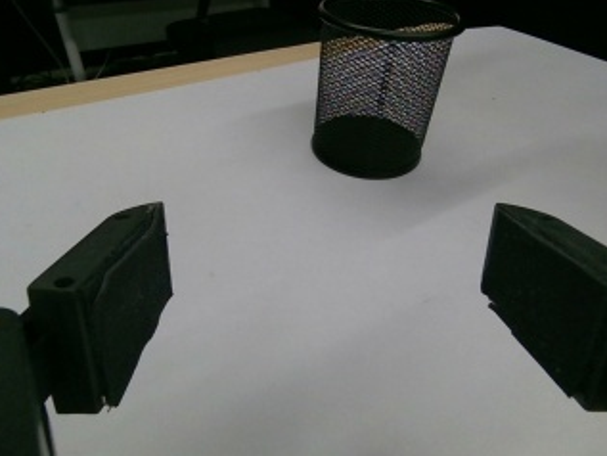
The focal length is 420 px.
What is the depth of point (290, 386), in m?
0.176
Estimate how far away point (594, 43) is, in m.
0.646
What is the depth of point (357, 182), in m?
0.288
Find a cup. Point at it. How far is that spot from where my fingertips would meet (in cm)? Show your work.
Where the fingertips would meet: pixel (337, 233), depth ≈ 11.2 cm
Cup: pixel (385, 33), depth ≈ 22.7 cm
Forward = object depth − fingertip depth = 22.7 − 11.2 = 11.5 cm
Right of the fingertips ≈ 3.7 cm
Down from the fingertips ≈ -10.7 cm
Straight-line distance = √(forward² + right² + down²) = √(11.5² + 3.7² + (-10.7)²) = 16.1 cm
